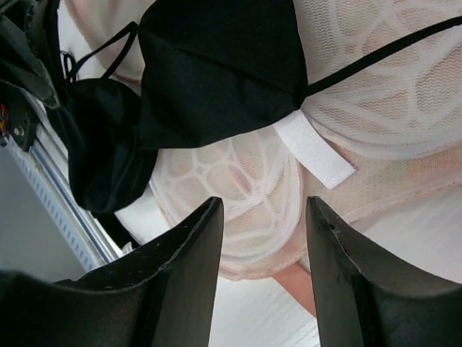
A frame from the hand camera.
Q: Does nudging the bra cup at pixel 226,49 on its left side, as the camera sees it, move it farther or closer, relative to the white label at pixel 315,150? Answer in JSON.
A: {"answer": "closer"}
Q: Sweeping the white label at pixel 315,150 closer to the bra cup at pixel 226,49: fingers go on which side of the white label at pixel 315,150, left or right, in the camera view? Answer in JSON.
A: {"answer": "right"}
